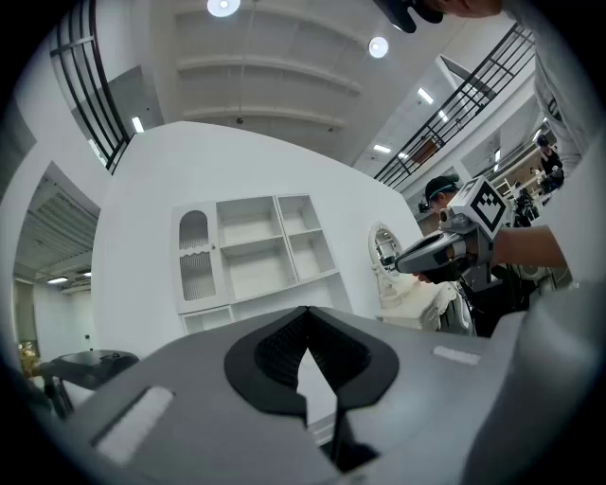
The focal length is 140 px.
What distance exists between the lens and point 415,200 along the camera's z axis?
132.57 inches

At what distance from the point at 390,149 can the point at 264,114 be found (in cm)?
449.5

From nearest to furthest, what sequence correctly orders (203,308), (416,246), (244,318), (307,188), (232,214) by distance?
1. (416,246)
2. (203,308)
3. (244,318)
4. (232,214)
5. (307,188)

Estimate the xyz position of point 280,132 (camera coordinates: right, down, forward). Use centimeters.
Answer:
(-74.2, -330.4, 375.0)

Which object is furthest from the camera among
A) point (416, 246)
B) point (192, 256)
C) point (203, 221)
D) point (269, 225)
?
point (269, 225)

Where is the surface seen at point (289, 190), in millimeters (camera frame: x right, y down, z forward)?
(-150, -468, 1323)

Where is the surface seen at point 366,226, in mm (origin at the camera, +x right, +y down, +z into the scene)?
(684, -141, 1500)

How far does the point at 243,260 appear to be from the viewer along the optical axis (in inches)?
38.49

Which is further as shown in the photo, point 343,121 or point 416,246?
point 343,121

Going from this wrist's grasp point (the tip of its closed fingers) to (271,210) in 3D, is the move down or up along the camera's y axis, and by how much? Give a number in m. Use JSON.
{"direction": "up", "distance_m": 0.278}

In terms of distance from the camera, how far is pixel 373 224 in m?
1.55

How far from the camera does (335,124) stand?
3.94 m

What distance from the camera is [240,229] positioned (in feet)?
3.45

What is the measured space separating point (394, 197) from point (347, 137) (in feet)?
12.71

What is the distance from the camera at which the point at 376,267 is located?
51.93 inches

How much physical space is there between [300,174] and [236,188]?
2.235ft

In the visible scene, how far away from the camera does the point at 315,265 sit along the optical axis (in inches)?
44.76

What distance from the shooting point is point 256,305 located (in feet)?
2.99

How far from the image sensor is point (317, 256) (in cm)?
112.2

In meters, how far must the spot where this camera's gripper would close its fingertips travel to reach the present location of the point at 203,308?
0.78

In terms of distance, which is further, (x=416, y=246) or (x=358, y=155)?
(x=358, y=155)

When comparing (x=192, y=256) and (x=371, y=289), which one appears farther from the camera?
(x=371, y=289)

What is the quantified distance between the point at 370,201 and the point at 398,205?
622 mm

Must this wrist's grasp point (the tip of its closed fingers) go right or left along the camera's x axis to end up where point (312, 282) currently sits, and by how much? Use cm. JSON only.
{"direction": "right", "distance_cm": 5.5}

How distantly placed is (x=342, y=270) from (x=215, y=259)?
0.97m

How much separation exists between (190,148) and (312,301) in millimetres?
1965

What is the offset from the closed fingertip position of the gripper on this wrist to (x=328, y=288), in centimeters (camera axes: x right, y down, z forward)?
(17.7, 33.9, 99.1)
